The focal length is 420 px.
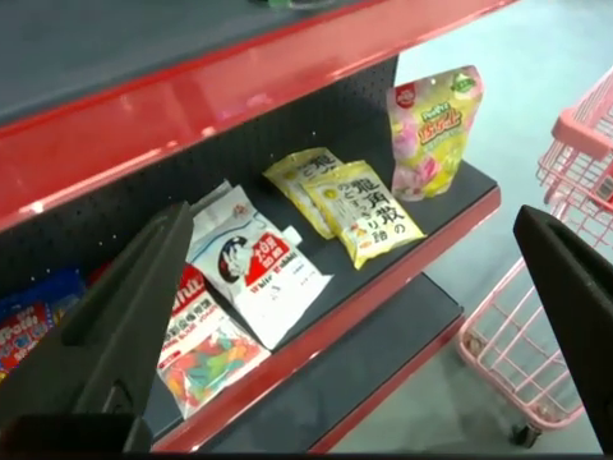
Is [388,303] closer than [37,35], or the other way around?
[37,35]

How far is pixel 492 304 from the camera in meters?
1.11

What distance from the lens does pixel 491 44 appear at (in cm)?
220.4

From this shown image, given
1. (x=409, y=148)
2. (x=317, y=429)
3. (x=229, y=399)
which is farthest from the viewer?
(x=317, y=429)

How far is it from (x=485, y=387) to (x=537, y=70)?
170.2 centimetres

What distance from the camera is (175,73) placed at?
22.1 cm

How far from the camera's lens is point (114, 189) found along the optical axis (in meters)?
0.61

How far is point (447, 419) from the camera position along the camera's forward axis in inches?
38.63

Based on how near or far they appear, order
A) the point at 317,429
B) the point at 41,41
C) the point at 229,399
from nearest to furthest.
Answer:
the point at 41,41 < the point at 229,399 < the point at 317,429

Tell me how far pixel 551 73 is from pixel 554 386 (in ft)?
5.49

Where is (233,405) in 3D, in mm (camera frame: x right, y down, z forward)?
(-93, 225, 533)

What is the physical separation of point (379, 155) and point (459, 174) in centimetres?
15.2

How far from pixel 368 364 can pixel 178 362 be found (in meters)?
0.53

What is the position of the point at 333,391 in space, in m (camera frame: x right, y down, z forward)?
(0.062, 0.357, 0.910)

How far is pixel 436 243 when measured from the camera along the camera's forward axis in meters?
0.69

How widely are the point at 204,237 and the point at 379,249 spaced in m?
0.26

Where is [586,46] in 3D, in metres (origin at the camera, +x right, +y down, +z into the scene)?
(1.530, -1.000, 2.217)

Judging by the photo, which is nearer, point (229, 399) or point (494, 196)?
point (229, 399)

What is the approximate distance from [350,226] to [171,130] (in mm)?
456

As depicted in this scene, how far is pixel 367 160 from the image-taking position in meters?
0.80

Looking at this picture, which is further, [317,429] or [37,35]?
[317,429]

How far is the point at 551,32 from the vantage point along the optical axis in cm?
231.8

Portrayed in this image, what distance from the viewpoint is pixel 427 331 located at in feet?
3.24
